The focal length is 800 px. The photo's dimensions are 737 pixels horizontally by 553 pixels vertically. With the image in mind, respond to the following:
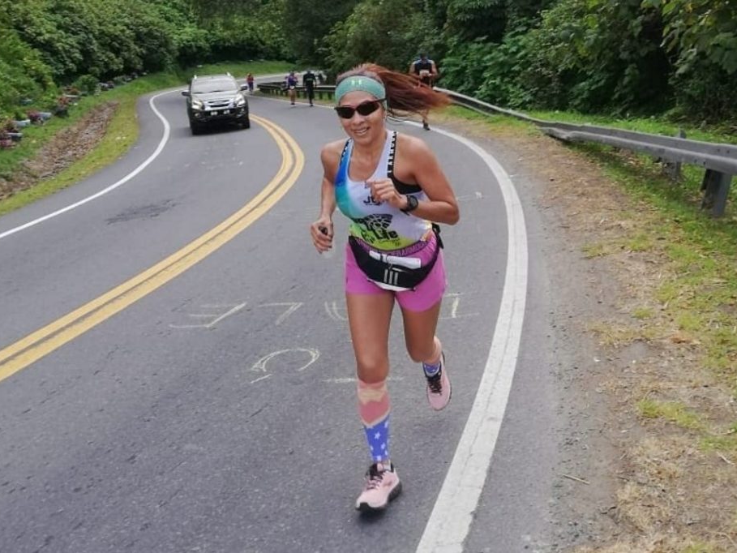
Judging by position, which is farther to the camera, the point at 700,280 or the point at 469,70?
the point at 469,70

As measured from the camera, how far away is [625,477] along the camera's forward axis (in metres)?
3.73

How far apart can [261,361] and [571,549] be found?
2.81 meters

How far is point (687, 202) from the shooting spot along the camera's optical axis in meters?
9.14

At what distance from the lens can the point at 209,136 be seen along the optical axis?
22665mm

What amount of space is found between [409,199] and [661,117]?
55.3ft

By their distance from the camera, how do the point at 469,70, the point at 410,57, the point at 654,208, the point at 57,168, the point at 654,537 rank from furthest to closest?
the point at 410,57, the point at 469,70, the point at 57,168, the point at 654,208, the point at 654,537

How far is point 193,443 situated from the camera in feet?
14.3

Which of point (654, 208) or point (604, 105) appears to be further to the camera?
point (604, 105)

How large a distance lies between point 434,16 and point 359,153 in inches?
1196

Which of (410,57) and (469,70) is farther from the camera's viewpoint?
(410,57)

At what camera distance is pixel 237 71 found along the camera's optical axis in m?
68.1

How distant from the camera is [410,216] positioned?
3.65m

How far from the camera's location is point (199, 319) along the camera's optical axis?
645 cm

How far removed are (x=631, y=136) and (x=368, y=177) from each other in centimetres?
861

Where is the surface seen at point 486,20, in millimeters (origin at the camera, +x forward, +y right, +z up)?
(28975, 4282, 9318)

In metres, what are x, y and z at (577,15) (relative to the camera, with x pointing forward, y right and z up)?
(20.23, 5.32, 6.63)

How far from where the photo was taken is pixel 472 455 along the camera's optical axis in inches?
160

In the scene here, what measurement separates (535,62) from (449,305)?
771 inches

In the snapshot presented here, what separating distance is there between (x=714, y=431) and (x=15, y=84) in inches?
1163

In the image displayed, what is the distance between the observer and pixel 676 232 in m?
7.84

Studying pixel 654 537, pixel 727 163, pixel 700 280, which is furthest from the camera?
pixel 727 163

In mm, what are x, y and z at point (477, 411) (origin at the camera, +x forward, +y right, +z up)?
(4548, 621, -772)
